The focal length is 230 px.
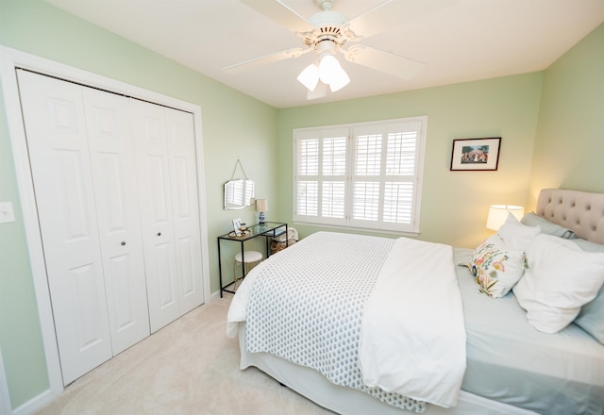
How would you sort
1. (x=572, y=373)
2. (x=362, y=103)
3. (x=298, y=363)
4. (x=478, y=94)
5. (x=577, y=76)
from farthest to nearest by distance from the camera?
(x=362, y=103) → (x=478, y=94) → (x=577, y=76) → (x=298, y=363) → (x=572, y=373)

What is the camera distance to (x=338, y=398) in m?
1.41

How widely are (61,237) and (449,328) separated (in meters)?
2.39

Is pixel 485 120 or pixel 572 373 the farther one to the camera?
pixel 485 120

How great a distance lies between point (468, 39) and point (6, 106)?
10.1 feet

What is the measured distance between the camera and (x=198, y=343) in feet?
6.68

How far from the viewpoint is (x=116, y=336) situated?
74.3 inches

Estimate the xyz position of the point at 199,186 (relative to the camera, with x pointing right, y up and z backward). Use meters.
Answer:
(-1.10, 0.23, -2.51)

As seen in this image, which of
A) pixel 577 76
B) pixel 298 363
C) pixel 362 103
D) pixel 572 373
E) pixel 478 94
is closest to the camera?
pixel 572 373

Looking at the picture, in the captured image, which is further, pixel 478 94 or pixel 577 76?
pixel 478 94

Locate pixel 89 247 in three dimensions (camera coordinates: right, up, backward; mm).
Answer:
(-1542, -291, -1692)

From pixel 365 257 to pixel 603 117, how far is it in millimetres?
1893

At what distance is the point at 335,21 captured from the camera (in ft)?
3.88

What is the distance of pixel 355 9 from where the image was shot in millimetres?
1496

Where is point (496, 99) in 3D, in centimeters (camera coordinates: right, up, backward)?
(214, 119, -257)

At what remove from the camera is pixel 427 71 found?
2402 millimetres

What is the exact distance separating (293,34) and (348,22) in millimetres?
757

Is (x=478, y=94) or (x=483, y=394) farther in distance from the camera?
(x=478, y=94)

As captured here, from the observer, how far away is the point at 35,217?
1.43m

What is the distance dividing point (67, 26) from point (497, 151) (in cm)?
392

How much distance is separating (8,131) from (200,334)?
1.95 m

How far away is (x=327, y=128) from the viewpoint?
11.3ft

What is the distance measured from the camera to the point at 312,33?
1.28m
